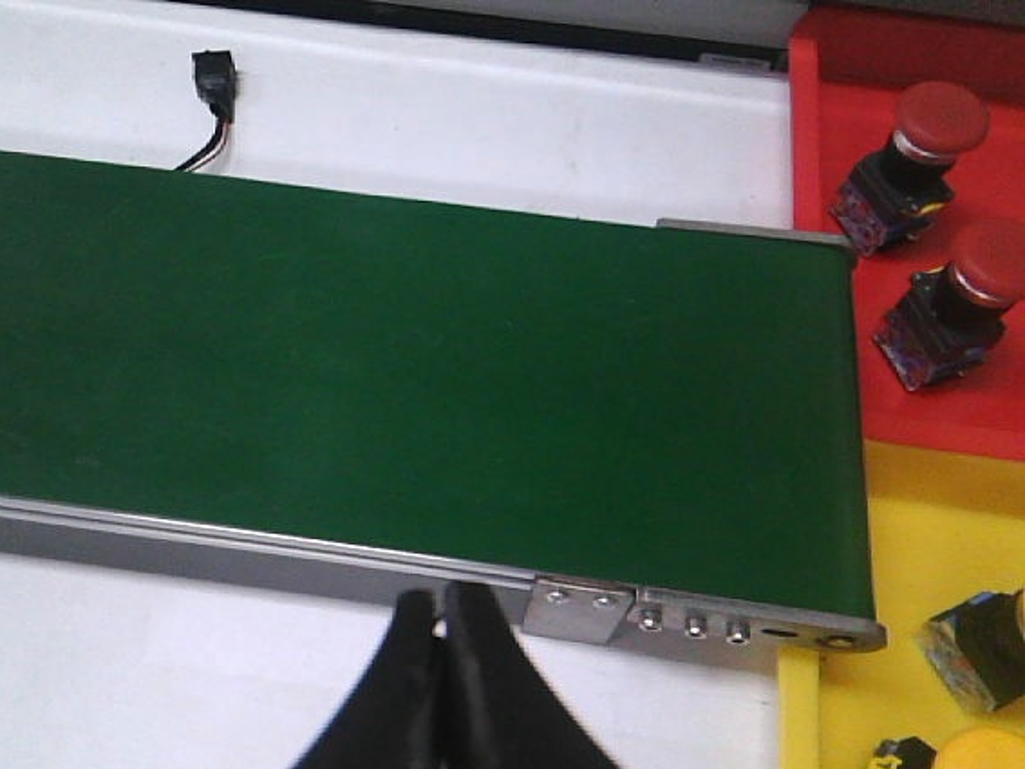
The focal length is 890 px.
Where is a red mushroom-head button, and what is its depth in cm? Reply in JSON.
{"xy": [942, 116], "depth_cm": 37.0}
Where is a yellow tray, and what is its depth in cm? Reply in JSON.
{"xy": [946, 511], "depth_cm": 37.2}
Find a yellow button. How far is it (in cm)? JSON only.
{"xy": [978, 768], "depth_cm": 25.8}
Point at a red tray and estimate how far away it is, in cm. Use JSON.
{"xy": [854, 55], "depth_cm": 46.7}
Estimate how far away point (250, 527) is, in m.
0.301
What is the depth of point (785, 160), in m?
0.462
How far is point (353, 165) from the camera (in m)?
0.462
